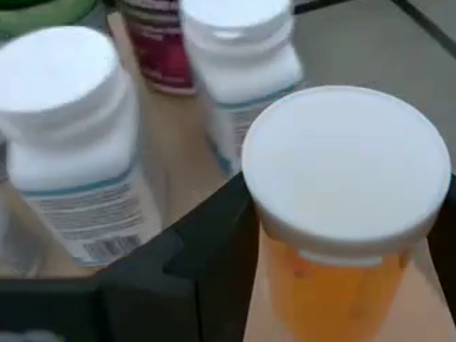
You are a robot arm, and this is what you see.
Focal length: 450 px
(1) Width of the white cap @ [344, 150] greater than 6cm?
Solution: No
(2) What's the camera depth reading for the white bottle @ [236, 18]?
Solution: Roughly 14.2cm from the viewpoint.
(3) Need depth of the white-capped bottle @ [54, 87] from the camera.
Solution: 12.1cm, roughly.
